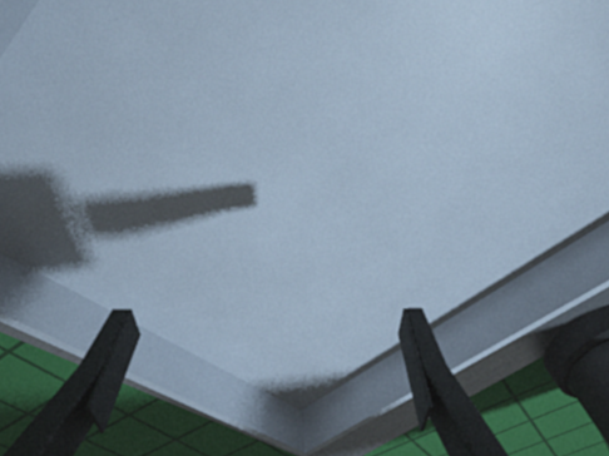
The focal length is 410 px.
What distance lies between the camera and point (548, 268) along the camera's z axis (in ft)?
0.80

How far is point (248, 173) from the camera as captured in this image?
19.7 cm

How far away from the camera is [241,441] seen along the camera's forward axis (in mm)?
340

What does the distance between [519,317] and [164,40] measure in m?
0.23

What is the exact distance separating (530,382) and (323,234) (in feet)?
0.77

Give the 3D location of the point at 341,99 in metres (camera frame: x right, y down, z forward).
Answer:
(0.016, -0.056, 0.181)

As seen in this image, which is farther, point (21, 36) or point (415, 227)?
point (415, 227)

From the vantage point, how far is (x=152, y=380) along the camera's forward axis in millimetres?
231

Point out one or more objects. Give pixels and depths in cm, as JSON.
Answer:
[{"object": "tray", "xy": [300, 179], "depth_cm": 20.2}]

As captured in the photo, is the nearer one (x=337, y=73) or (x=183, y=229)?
(x=337, y=73)

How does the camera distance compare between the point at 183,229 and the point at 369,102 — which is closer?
the point at 369,102

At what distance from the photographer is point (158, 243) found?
0.706ft

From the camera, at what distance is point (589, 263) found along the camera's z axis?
230 millimetres

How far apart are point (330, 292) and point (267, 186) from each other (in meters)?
0.08

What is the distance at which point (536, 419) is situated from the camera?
14.41 inches

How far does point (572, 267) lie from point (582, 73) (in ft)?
0.36

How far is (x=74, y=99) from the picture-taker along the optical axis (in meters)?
0.17

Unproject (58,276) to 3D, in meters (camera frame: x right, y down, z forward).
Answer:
(-0.132, 0.026, 0.221)
